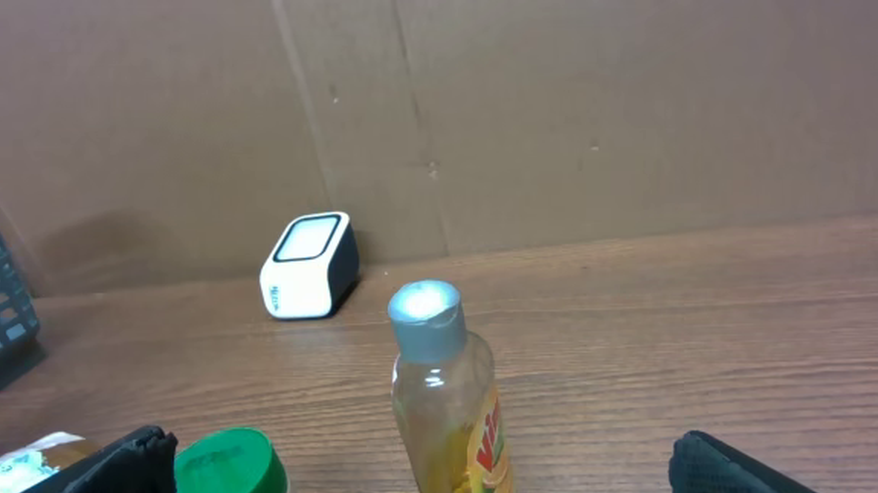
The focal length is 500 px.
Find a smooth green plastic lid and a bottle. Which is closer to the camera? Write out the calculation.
Smooth green plastic lid: pixel (231, 475), depth ≈ 25.3 cm
Bottle: pixel (445, 389), depth ≈ 21.0 cm
Compare the depths: 21.0 < 25.3
Answer: bottle
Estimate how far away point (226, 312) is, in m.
0.65
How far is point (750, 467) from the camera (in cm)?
7.5
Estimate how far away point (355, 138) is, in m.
0.62
